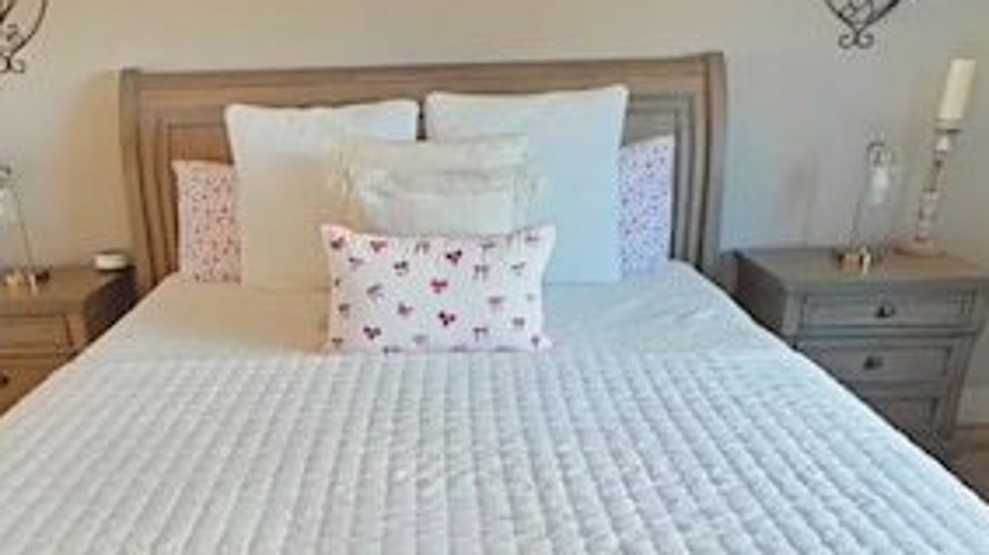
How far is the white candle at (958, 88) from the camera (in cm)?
238.9
